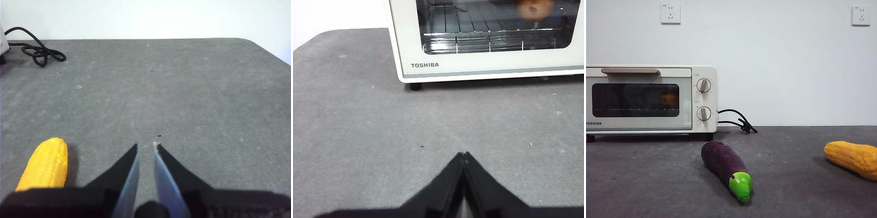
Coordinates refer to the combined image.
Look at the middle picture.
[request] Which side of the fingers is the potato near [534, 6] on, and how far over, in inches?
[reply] Around 3.7 inches to the right.
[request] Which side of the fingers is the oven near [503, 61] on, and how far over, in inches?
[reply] Around 2.4 inches to the right.
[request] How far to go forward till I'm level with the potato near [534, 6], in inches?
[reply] 10.2 inches or so.
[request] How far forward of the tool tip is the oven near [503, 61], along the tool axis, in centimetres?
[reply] Around 27.3 centimetres to go.
